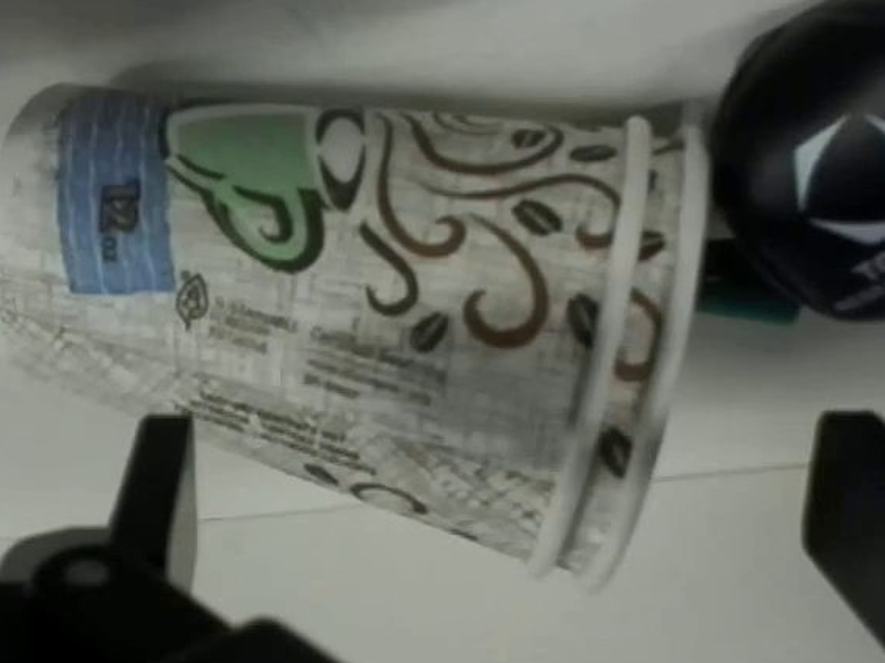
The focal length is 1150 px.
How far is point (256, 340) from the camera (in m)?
0.206
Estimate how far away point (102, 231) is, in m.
0.211
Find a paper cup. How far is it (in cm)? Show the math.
Pixel: (329, 276)
Edges: (272, 464), (375, 109)
Span in the image = √((375 − 272)² + (464 − 109)²) = 370 px
Actual span ≈ 6.9 cm
Distance = focal length × actual span ÷ span in the image = 1150 × 6.9 ÷ 370 = 21.4 cm
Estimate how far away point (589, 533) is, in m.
0.195
